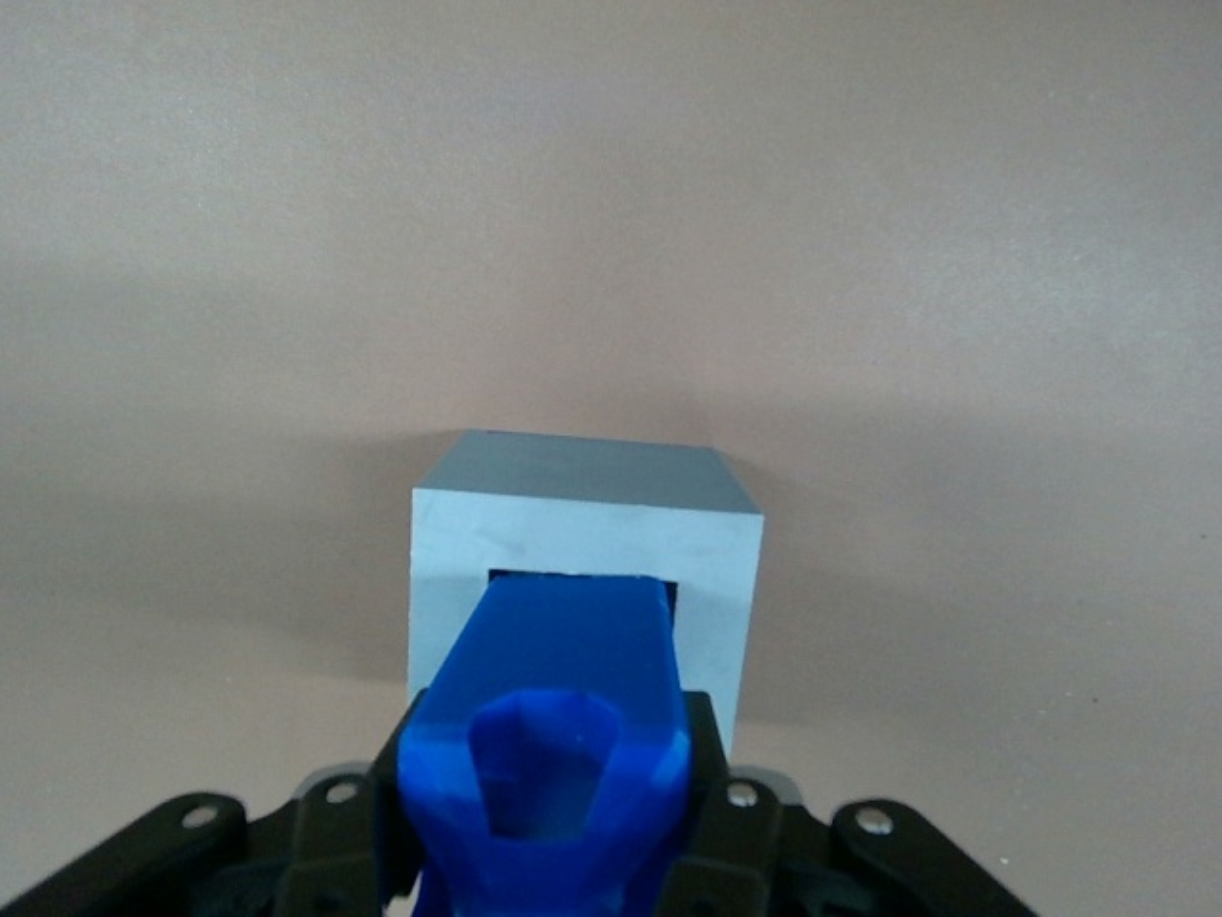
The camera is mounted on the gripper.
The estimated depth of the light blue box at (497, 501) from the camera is 7.3 in.
